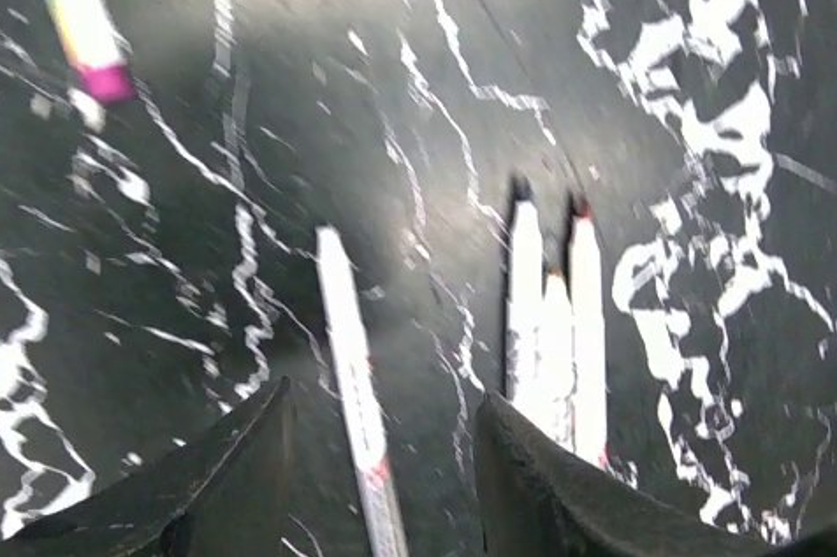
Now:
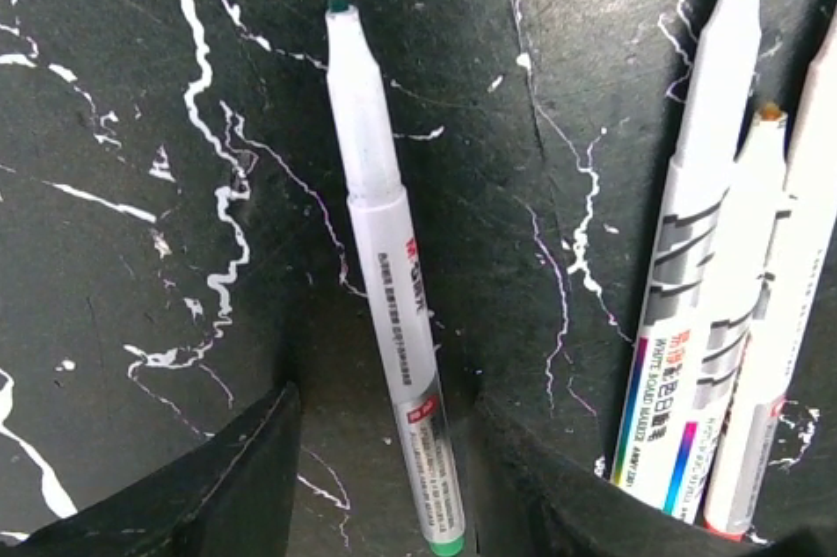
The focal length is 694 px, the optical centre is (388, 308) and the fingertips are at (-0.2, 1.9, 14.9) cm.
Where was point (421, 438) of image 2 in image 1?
[377, 493]
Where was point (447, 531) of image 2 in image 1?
out of view
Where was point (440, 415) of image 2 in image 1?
[389, 480]
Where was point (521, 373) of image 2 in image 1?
[439, 447]
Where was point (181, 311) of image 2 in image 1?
[216, 412]
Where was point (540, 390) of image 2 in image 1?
[452, 459]
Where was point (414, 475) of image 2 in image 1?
[372, 525]
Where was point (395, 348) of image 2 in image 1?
[359, 428]
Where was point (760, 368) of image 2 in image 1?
[586, 430]
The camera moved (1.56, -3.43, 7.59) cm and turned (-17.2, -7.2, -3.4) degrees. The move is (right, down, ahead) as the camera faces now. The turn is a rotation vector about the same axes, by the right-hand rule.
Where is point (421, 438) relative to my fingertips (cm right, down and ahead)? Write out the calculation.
Same point in image 1: (377, 493)
Lens distortion: small
With the camera's turn undone = (377, 493) rotated by (17.2, 7.2, 3.4) degrees = (459, 282)
Disparity in y = 282 − 438 = -156 px
Pixels from centre = 282 − 308 = -26 px
Depth = (focal length × move down − pixels from centre × move ahead) ÷ disparity = (694 × (-3.43) − (-26) × 7.59) ÷ (-156) = (-2380.42 − (-197.34)) ÷ (-156) = -2183.08 ÷ (-156) = 14.0 cm
Right of the camera = (x − centre x) × depth ÷ focal length = (421 − 388) × 14.0 ÷ 694 = 0.7 cm
Down from the camera = (y − centre y) × depth ÷ focal length = (438 − 308) × 14.0 ÷ 694 = 2.6 cm
Offset = (right, down, depth) − fingertips = (0.7, 2.6, 14.0) − (-0.2, 1.9, 14.9) = (0.9, 0.7, -0.9) cm
Between the fingers? yes
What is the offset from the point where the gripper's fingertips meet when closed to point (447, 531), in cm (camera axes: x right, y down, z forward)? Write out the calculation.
Same point in image 1: out of view, so can't triangulate
Depth ≈ 16.2 cm
Right of the camera = (x − centre x) × depth ÷ focal length = (447 − 388) × 16.2 ÷ 694 = 1.4 cm
Down from the camera = (y − centre y) × depth ÷ focal length = (531 − 308) × 16.2 ÷ 694 = 5.2 cm
Offset = (right, down, depth) − fingertips = (1.4, 5.2, 16.2) − (-0.2, 1.9, 14.9) = (1.6, 3.3, 1.3) cm
Between the fingers? no
